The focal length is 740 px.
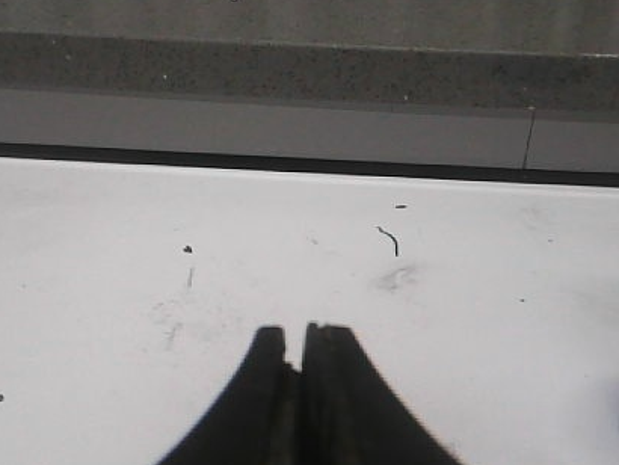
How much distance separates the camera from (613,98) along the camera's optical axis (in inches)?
19.51

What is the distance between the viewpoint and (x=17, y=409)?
33.5 centimetres

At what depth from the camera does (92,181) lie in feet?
1.719

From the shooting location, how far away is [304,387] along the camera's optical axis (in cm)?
11.5

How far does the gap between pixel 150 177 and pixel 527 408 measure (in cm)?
31.1

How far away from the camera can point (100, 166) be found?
1.788 feet

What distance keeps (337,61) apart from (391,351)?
0.217 meters

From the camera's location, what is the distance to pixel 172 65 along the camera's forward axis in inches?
20.20

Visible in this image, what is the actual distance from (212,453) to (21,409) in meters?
0.286

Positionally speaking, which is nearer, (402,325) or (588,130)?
(402,325)

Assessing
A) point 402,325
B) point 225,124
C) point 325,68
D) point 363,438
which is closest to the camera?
point 363,438

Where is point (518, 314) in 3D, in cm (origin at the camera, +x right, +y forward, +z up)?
(11.3, 40.2, -4.4)

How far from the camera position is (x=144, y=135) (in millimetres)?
547

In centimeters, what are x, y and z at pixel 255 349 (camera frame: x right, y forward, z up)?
(-0.8, 11.6, -1.8)

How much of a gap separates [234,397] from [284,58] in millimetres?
428

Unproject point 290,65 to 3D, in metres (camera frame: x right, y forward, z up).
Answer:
(-0.013, 0.505, 0.115)

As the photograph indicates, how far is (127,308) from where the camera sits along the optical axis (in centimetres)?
40.1

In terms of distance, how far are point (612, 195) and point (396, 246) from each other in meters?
0.171

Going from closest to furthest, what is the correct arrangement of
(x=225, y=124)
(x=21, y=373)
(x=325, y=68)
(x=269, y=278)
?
(x=21, y=373) < (x=269, y=278) < (x=325, y=68) < (x=225, y=124)

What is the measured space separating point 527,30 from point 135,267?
1.052 ft

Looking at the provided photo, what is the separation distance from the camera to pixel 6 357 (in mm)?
366

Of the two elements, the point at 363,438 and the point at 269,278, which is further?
the point at 269,278

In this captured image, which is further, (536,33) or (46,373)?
(536,33)
